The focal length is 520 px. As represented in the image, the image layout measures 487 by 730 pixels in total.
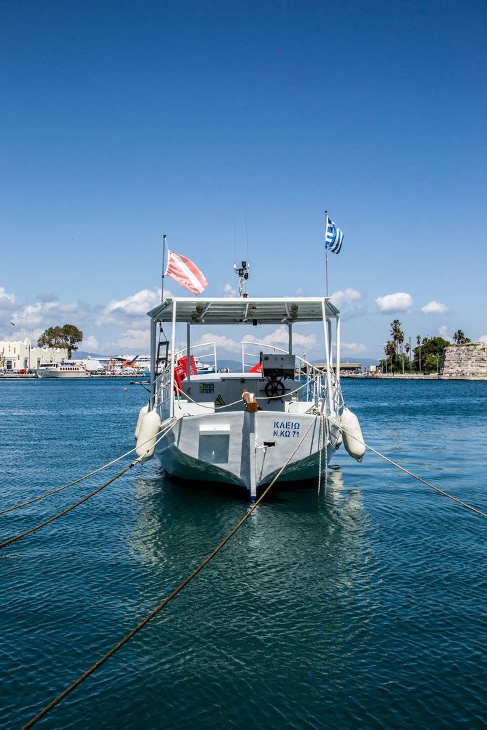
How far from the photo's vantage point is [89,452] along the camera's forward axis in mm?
20859

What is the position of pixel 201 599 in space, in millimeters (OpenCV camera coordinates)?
(-565, 3184, 7016)

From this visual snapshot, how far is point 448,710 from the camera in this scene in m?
4.83

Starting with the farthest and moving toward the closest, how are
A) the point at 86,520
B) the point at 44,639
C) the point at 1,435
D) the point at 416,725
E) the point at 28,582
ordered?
the point at 1,435
the point at 86,520
the point at 28,582
the point at 44,639
the point at 416,725

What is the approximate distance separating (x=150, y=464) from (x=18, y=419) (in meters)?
21.7

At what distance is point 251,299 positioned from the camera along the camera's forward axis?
1241 cm

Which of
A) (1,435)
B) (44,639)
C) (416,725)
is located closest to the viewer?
(416,725)

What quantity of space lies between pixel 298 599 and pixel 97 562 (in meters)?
3.49

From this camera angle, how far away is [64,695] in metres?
3.88

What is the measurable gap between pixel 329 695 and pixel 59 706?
2.59 m

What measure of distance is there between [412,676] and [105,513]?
320 inches

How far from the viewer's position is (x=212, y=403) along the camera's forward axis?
13.6 meters

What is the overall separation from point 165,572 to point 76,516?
14.2 ft

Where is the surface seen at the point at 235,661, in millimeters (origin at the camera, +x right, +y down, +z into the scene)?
(-83, 3172, 5523)

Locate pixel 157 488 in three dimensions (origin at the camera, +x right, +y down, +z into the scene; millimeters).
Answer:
(-2342, 3352, 14023)

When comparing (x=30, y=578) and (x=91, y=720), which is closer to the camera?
(x=91, y=720)

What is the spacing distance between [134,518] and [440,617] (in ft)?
22.1

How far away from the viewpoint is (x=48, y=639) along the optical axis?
19.7 ft

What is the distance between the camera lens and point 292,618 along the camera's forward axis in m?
6.45

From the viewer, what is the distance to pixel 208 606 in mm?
6785

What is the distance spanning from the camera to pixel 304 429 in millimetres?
10828

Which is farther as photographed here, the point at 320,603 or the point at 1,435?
the point at 1,435
